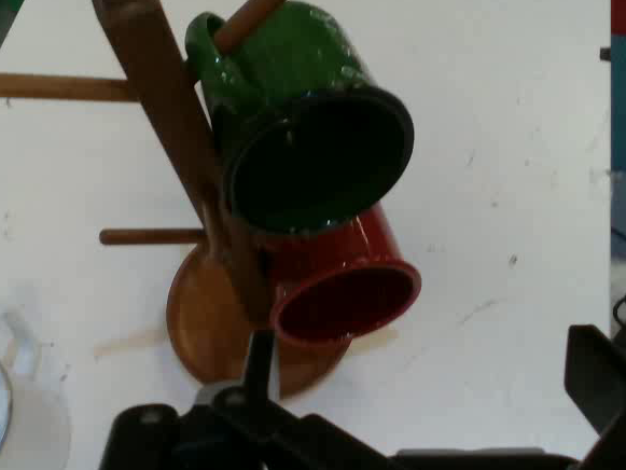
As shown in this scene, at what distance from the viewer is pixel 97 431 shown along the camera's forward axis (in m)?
0.485

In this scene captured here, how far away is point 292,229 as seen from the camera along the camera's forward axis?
32.4 cm

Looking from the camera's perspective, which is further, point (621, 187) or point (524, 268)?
point (621, 187)

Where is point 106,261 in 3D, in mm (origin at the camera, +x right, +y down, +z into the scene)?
(-175, 22, 551)

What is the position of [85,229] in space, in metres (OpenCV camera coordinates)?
(-0.198, -0.005, 0.568)

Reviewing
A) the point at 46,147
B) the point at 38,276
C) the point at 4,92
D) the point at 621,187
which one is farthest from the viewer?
the point at 621,187

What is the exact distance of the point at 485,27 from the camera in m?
0.617

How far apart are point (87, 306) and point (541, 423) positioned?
0.357 meters

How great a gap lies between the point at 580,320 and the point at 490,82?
228 mm

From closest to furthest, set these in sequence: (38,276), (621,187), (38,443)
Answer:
(38,443), (38,276), (621,187)

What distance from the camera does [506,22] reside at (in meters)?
0.617

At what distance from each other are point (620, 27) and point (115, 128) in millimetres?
678

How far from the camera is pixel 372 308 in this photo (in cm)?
45.7

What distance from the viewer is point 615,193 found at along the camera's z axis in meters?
1.174

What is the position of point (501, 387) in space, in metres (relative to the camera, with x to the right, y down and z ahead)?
(0.133, 0.108, 0.466)

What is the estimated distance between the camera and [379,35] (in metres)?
0.629

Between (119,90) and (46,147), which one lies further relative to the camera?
(46,147)

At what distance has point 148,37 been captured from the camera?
23.3 centimetres

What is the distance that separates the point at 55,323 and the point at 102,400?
80mm

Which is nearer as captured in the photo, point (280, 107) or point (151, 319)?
point (280, 107)

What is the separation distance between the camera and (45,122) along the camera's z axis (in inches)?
24.68

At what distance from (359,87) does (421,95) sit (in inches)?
13.41
